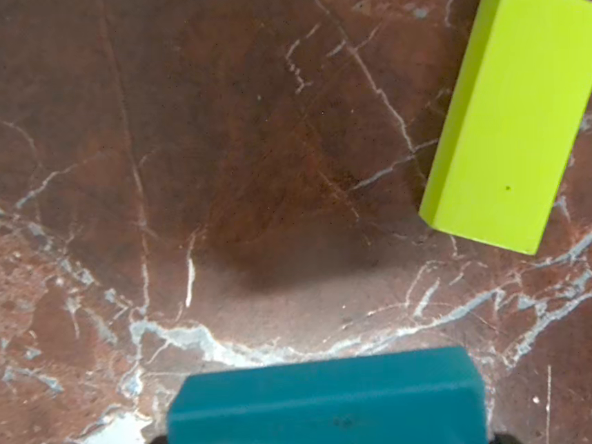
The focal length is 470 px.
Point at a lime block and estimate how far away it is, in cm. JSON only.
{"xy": [515, 114], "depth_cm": 11.6}
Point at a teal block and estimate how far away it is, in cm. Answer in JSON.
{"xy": [322, 417], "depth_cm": 8.5}
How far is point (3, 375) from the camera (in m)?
0.13
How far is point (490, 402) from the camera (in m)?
0.15
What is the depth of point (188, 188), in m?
0.13
